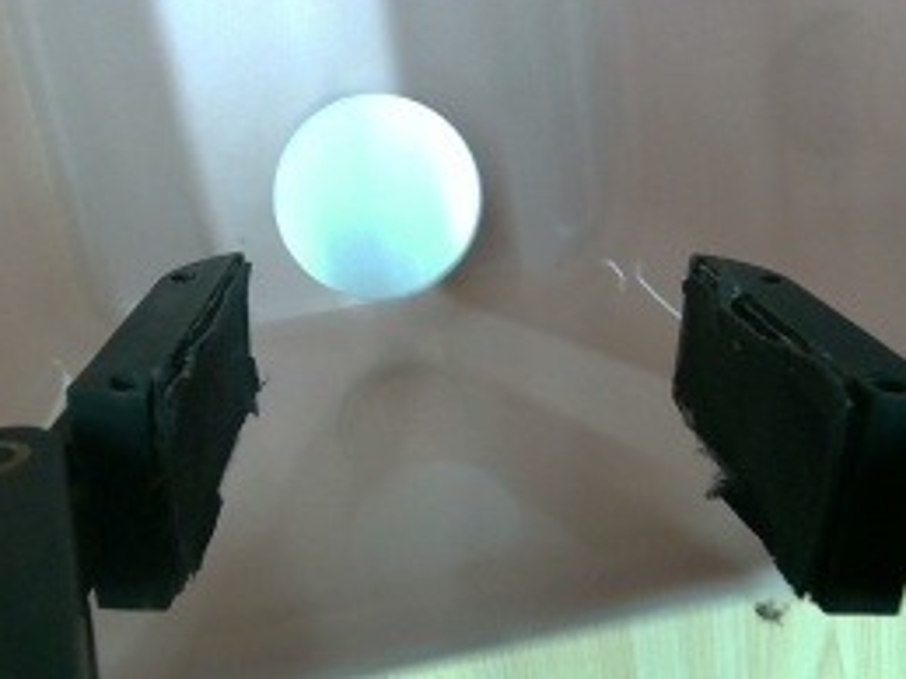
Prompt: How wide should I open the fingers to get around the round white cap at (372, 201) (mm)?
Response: 39 mm

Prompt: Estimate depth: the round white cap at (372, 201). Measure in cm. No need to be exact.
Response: 14 cm

